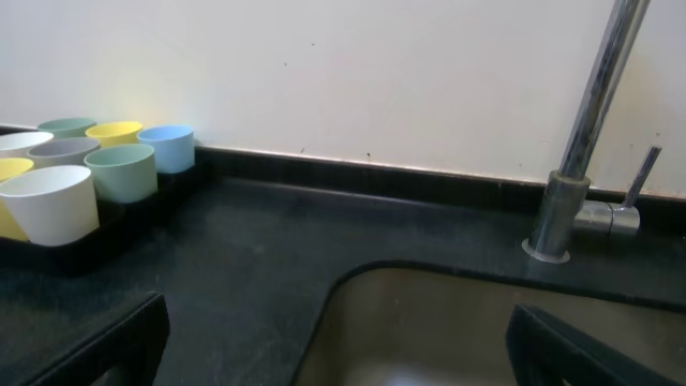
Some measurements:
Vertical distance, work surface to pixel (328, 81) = 16 cm
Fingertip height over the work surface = 17 cm
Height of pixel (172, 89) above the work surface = 13 cm
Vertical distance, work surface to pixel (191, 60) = 18 cm
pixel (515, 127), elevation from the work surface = 11 cm
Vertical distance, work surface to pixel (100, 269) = 0 cm
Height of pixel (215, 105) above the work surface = 11 cm
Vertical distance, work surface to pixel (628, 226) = 5 cm
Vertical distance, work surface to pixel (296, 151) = 5 cm
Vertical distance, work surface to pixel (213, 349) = 0 cm
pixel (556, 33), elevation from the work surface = 22 cm
